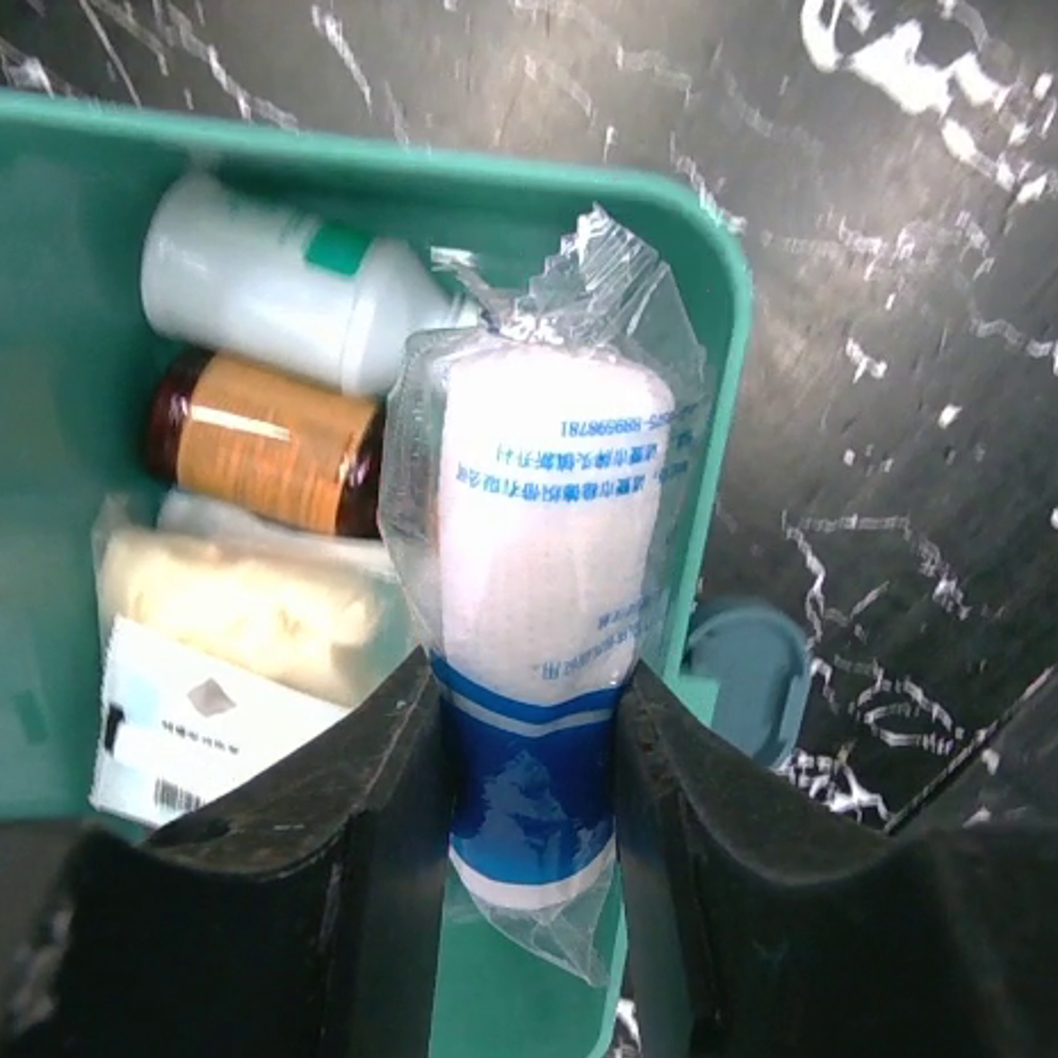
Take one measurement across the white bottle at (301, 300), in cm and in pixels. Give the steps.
Physical size ≈ 4.0 cm
Edge pixels: (280, 368), (326, 225)
Apparent size = √((326 - 280)² + (368 - 225)²) = 150 px
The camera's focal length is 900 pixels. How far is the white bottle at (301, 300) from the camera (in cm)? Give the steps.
Distance = focal length × physical size / apparent size = 900 × 4.0 / 150 = 24.0 cm
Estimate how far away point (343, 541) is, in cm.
26.0
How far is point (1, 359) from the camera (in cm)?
18.8
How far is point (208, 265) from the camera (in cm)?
23.3
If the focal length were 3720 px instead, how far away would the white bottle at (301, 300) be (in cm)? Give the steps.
Distance = focal length × physical size / apparent size = 3720 × 4.0 / 150 = 99.2 cm
